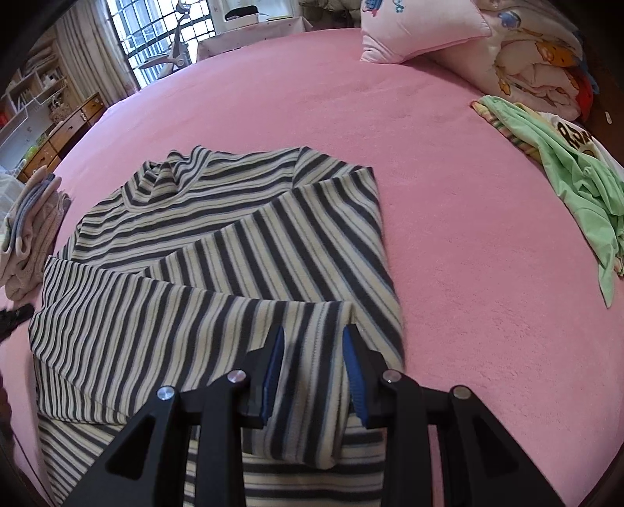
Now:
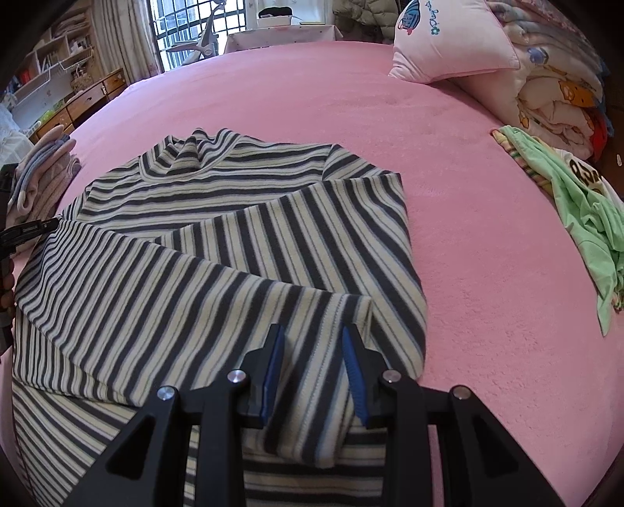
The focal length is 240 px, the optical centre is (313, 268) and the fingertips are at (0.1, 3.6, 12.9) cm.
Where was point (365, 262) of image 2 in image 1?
[338, 267]
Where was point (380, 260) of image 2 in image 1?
[352, 264]
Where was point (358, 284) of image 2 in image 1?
[333, 291]
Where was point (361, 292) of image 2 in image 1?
[336, 299]
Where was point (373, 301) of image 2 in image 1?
[353, 305]
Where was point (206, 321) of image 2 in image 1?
[204, 347]
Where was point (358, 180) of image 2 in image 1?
[327, 182]
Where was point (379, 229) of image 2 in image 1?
[350, 231]
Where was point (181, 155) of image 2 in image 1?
[158, 181]
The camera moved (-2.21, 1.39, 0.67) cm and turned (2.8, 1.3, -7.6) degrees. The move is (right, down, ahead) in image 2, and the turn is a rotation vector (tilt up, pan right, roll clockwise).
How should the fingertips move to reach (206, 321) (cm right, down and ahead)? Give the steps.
Same point in image 1: (204, 347)
Lens distortion: too large to triangulate
Depth by eye ≈ 13.6 cm
Right of the camera ≈ -6.7 cm
Down from the camera ≈ 3.3 cm
Offset = (right, down, depth) − fingertips = (-6.7, 3.3, 13.6) − (0.1, 3.6, 12.9) = (-6.8, -0.3, 0.7) cm
Is that point where the fingertips would close? no
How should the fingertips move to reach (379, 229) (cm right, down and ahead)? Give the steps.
Same point in image 1: (350, 231)
Lens distortion: small
With the camera's turn undone = (350, 231) rotated by (-2.8, -1.3, 7.6) degrees = (348, 248)
Parallax in x = 348 − 379 = -31 px
Pixels from centre = 348 − 313 = 35 px
Depth = (focal length × move right − pixels from centre × move ahead) / parallax = (240 × (-2.21) − 35 × 0.67) / (-31) = (-530.4 − 23.45) / (-31) = -553.85 / (-31) = 17.9 cm
Right of the camera ≈ 5.1 cm
Down from the camera ≈ -3.0 cm
Offset = (right, down, depth) − fingertips = (5.1, -3.0, 17.9) − (0.1, 3.6, 12.9) = (5.0, -6.6, 5.0) cm
Is that point where the fingertips would close? no
